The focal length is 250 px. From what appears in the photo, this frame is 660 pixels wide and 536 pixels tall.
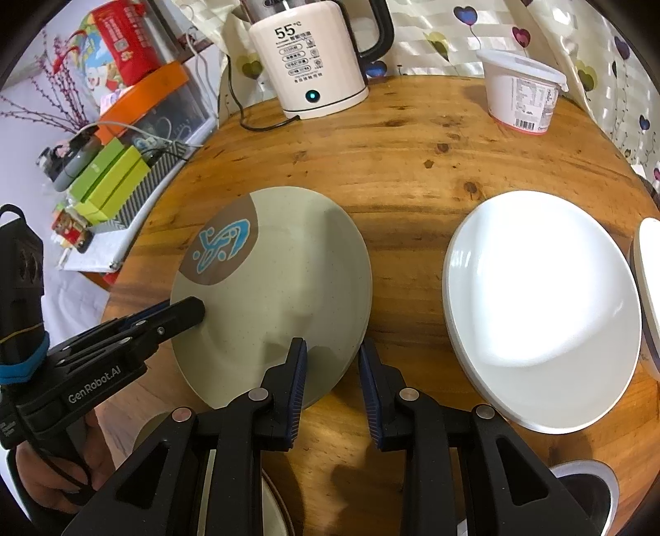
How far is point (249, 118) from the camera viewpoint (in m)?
0.41

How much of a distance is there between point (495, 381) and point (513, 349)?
0.02 m

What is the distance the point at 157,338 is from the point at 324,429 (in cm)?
11.1

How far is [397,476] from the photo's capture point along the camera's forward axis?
0.339ft

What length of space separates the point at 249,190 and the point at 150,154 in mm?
375

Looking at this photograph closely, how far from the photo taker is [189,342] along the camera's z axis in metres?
0.15

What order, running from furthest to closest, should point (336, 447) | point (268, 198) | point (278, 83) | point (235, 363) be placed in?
point (278, 83)
point (268, 198)
point (235, 363)
point (336, 447)

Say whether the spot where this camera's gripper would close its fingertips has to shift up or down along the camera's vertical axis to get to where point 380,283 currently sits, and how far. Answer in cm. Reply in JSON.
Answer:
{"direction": "up", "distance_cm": 3.5}

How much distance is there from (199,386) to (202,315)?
1.91 inches

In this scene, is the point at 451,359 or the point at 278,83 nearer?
the point at 451,359

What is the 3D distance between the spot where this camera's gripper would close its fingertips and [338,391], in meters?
0.03

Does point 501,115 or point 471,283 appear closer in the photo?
point 471,283

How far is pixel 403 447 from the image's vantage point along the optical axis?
2.53 inches

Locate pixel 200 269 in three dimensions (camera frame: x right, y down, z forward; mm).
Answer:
(-95, -8, 171)

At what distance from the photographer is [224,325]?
0.16 meters

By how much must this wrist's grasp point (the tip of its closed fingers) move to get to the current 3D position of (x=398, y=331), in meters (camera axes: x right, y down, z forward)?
(0.040, -0.006, 0.015)

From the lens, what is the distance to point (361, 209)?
19.9 cm

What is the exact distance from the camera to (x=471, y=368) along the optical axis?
72mm

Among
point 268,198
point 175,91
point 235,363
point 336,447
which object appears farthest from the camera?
point 175,91

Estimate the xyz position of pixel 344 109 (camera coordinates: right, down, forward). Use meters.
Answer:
(0.022, -0.248, 0.308)

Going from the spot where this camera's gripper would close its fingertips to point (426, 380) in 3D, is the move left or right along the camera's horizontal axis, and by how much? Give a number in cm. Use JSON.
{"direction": "right", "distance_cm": 5.3}

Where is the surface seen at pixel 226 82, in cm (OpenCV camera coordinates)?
(-20.8, -40.0, 36.5)

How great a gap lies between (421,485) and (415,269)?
136 millimetres

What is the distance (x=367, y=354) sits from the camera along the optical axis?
0.339 feet

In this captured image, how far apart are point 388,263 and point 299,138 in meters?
0.23

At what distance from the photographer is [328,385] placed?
0.12 m

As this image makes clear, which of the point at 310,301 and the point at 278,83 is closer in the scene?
the point at 310,301
